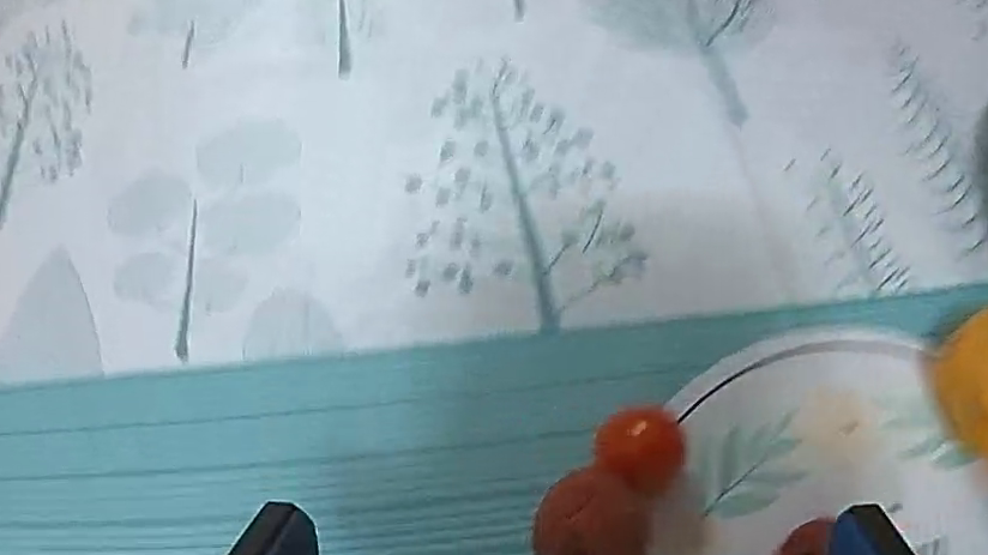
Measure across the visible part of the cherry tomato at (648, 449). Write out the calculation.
Physical span ≈ 2.6 cm
Edge pixels: (604, 421), (680, 469)
Span in the image = √((680 - 604)² + (469 - 421)²) = 90 px
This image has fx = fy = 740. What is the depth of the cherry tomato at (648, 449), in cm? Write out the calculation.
Depth = focal length · physical span / span in the image = 740 · 2.6 / 90 = 21.4 cm
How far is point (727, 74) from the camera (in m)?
0.309
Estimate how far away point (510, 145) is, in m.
0.278
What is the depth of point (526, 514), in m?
0.214
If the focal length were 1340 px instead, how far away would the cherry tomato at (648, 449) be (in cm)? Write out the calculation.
Depth = focal length · physical span / span in the image = 1340 · 2.6 / 90 = 38.7 cm
